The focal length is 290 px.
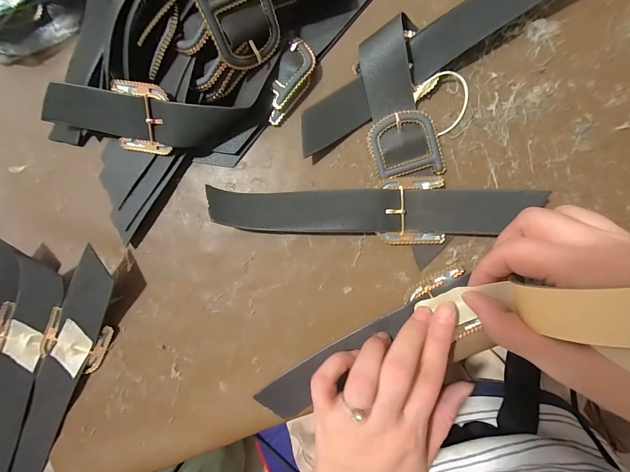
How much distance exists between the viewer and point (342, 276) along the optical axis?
0.22m

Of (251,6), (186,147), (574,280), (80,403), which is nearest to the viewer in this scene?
(574,280)

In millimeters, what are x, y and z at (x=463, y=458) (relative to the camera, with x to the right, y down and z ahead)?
(119, 178, 236)

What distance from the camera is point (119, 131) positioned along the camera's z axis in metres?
0.22

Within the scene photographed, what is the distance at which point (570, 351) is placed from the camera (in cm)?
14.3

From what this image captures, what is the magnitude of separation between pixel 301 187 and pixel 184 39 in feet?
0.41

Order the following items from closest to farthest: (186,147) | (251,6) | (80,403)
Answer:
(251,6) < (186,147) < (80,403)

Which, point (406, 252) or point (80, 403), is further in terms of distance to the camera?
point (80, 403)

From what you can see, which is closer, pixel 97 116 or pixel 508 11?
pixel 508 11

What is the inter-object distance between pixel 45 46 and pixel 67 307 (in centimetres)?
21.9

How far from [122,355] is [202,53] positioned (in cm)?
24.1

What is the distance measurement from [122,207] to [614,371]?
1.028ft

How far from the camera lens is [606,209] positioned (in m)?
0.20

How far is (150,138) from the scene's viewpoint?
0.22 m

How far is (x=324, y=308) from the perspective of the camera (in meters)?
0.22

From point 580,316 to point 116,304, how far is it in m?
0.30

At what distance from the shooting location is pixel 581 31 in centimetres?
20.3

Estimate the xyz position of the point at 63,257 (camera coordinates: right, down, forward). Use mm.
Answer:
(-207, 18, 243)

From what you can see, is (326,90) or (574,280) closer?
(574,280)

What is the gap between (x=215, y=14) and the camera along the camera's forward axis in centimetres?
17.9

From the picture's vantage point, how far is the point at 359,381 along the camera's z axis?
0.585 feet

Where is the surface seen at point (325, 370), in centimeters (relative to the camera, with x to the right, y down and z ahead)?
(0.7, 9.1, 20.0)

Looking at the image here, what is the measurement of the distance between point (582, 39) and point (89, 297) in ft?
1.31
